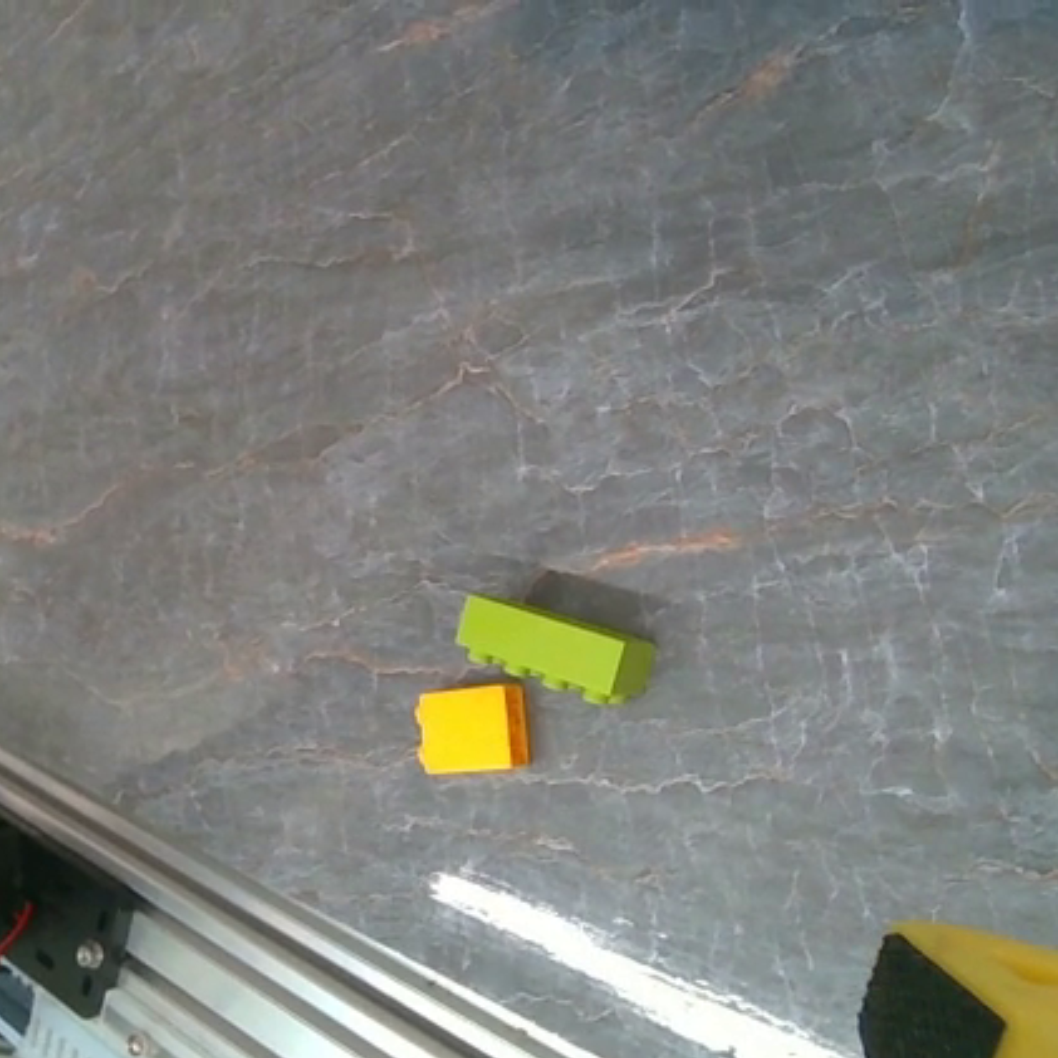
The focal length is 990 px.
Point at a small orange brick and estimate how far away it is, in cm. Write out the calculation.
Position in the image: (473, 727)
Edges: (422, 733), (529, 724)
Size in pixels = sqrt((529 - 422)**2 + (733 - 724)**2) = 107 px
Physical size ~ 4.2 cm
Depth = focal length * physical size / size in pixels = 990 * 4.2 / 107 = 38.9 cm
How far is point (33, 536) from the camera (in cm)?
56.7
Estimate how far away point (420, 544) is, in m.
0.41
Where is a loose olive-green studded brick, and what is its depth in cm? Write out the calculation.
Position in the image: (556, 647)
Edges: (457, 624), (648, 678)
Size in pixels = sqrt((648 - 457)**2 + (678 - 624)**2) = 198 px
Physical size ~ 7.1 cm
Depth = focal length * physical size / size in pixels = 990 * 7.1 / 198 = 35.5 cm
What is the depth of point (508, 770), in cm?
38.2
